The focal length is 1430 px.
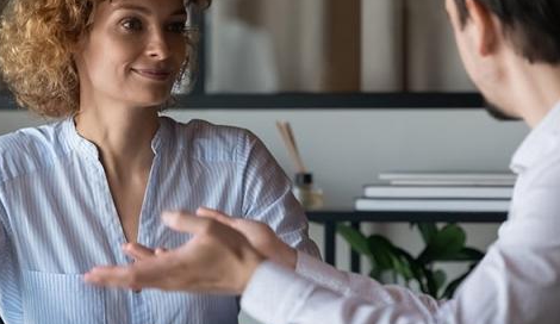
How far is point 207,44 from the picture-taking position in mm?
4387

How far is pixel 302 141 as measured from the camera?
4.34 m

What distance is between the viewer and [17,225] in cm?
240

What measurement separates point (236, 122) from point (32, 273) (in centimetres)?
201

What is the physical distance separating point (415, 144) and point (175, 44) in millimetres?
1920

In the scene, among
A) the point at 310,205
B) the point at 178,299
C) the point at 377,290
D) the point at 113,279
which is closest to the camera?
the point at 113,279

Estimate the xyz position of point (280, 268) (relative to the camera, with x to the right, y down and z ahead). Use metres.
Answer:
(0.00, 0.09, 1.22)

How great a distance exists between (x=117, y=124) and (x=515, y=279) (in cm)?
142

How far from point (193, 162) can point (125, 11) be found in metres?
0.29

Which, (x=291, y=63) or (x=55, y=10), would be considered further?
(x=291, y=63)

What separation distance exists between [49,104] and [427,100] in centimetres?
191

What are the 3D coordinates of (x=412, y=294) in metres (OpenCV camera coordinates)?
(0.15, 0.15, 1.62)

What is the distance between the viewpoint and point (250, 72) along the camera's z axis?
4389 mm

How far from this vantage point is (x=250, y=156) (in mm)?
2505

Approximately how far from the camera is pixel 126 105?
2.49 m

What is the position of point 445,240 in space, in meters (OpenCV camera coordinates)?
(0.47, 0.22, 4.06)

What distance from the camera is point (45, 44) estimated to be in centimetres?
256

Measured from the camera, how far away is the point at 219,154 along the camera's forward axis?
2.52 meters

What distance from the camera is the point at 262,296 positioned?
1202 mm

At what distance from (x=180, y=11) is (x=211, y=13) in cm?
187

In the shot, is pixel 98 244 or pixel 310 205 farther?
pixel 310 205

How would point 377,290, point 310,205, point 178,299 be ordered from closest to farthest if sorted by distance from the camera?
point 377,290
point 178,299
point 310,205

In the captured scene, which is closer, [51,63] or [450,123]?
[51,63]
